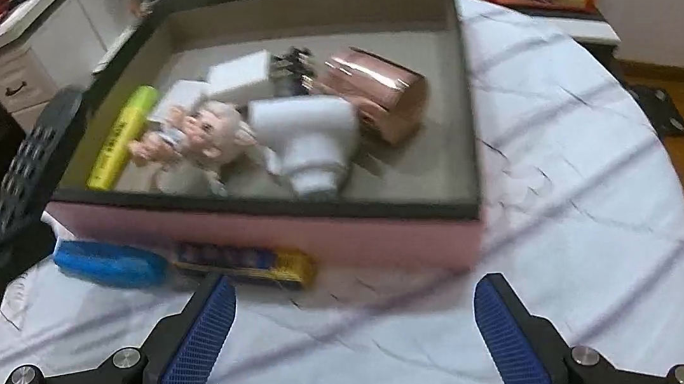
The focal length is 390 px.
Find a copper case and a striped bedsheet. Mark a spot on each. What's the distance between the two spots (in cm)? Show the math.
Copper case: at (376, 93), depth ≈ 21.7 cm
Striped bedsheet: at (581, 199), depth ≈ 20.3 cm
Gap across the image ≈ 13.6 cm
Depth gap = 21.7 - 20.3 = 1.4 cm
Distance = √(gap across the image² + depth gap²) = √(13.6² + 1.4²) = 13.7 cm
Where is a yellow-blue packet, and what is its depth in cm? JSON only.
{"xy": [246, 262], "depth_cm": 19.5}
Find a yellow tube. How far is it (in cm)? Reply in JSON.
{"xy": [121, 136], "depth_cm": 27.3}
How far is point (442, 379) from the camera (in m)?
0.160
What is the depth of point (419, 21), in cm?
31.6
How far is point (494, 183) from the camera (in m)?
0.220
